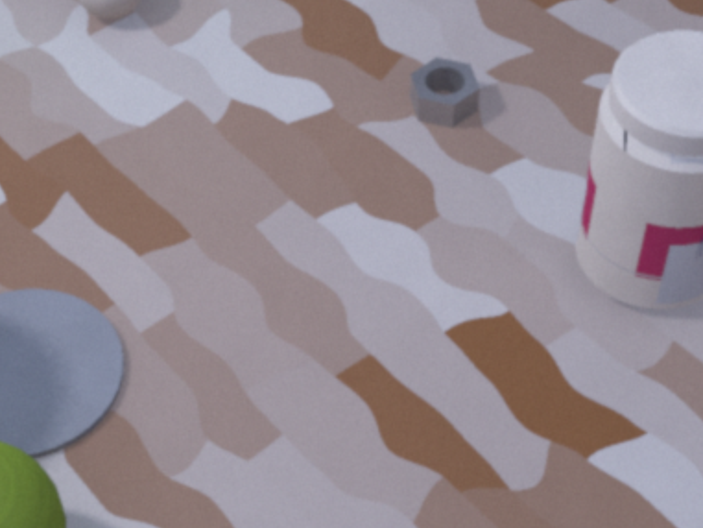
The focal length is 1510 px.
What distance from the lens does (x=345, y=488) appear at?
0.660 meters

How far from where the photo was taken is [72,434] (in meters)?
0.672

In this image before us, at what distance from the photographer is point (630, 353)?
0.707m

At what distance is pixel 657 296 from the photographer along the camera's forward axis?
708 millimetres

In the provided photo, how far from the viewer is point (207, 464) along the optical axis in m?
0.667

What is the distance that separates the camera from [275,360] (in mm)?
704

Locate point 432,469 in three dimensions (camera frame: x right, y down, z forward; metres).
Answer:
(0.035, 0.090, 0.666)

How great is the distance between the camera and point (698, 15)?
2.802 ft

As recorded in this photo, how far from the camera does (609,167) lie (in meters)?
0.669

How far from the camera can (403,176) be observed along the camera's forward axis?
0.778 meters
